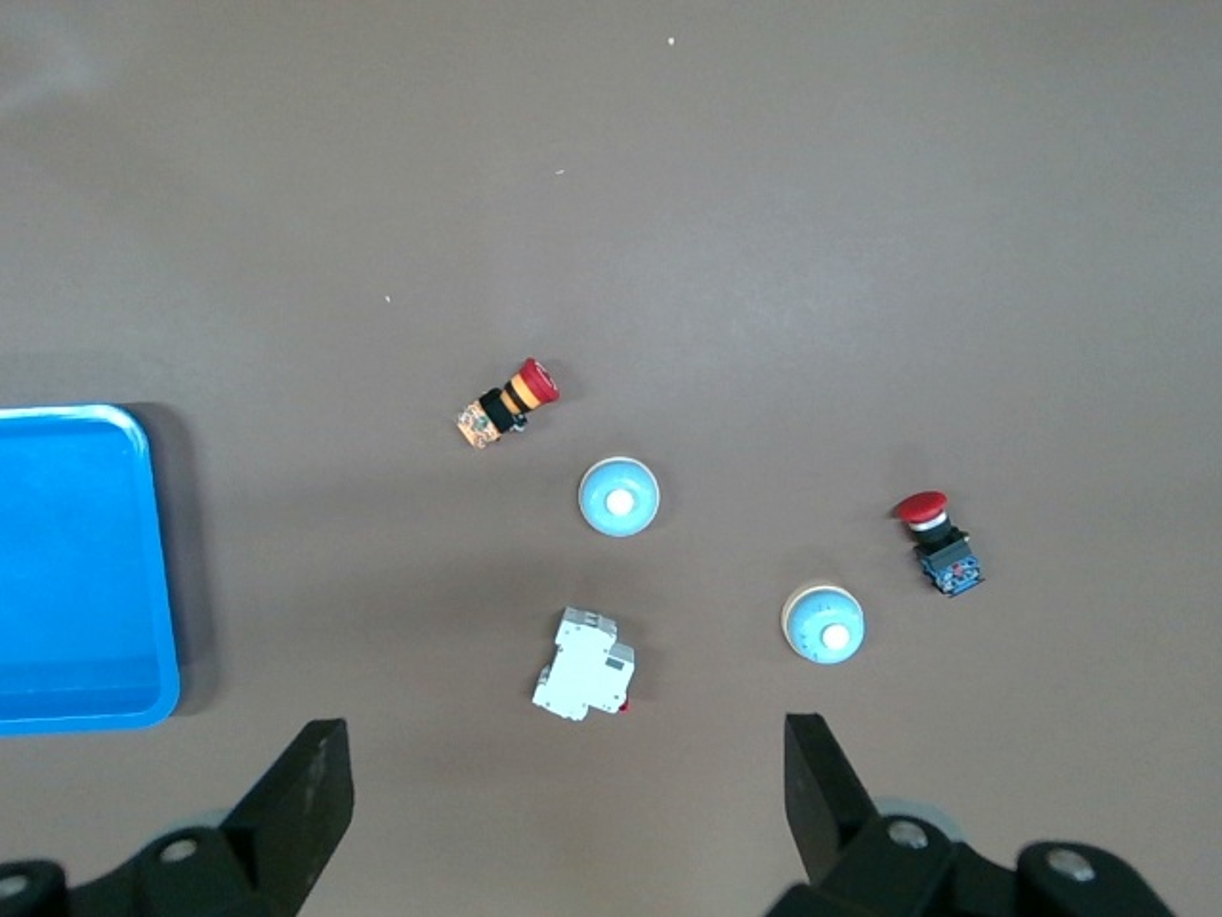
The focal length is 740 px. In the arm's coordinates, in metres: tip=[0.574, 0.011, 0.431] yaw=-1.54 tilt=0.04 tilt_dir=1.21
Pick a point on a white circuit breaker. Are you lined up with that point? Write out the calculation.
White circuit breaker: pixel (592, 669)
Spot straight below the gripper: (614, 487)
Gap right in the picture: about -0.019 m
Gap up in the picture: about -0.143 m
Picture right, in the arm's axes = (cos(yaw), sin(yaw)) = (cos(-1.54), sin(-1.54)) = (0.031, -1.000)
Picture up, in the arm's axes = (-sin(yaw), cos(yaw)) = (1.000, 0.031)
Move = gap right * picture right + gap up * picture up = -0.019 * (0.031, -1.000) + (-0.143) * (1.000, 0.031) = (-0.144, 0.015) m
Goal = tip + move = (0.574, 0.011) + (-0.144, 0.015) = (0.430, 0.026) m
Distance to move = sqrt((-0.144)^2 + 0.015^2) = 0.145 m
Lined up (within 0.02 m)? 0.145 >= 0.02, so no
